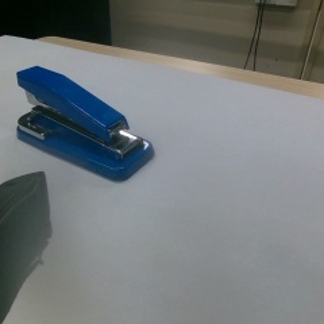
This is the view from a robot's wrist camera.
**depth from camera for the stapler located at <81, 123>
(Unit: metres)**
0.234 meters

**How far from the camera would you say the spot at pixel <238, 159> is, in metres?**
0.242 meters

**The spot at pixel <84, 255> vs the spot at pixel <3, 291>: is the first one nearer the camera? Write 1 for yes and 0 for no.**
0

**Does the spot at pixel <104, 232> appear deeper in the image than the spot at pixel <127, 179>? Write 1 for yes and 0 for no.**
0

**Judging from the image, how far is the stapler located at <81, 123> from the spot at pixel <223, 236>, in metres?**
0.138 meters

